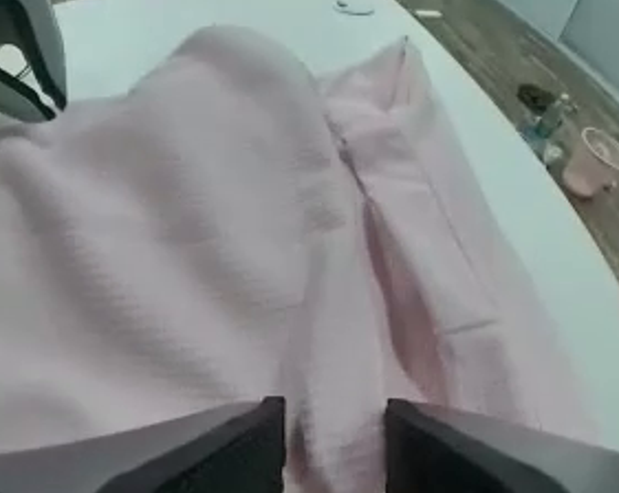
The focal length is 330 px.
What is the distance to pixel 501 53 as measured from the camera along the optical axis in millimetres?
2192

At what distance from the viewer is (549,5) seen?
192.2 centimetres

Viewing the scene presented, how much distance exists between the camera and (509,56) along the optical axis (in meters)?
2.209

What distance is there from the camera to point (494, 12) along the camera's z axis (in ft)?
7.547

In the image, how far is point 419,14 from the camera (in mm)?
2274

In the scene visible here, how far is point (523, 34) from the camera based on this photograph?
87.28 inches

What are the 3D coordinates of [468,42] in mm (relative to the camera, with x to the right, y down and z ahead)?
(1190, -1560, 2156)

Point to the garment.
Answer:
[126, 247]

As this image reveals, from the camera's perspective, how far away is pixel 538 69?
2199 millimetres

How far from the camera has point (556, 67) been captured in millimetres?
2144

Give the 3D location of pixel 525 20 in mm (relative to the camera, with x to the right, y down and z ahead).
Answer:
(1761, -1883, 2142)
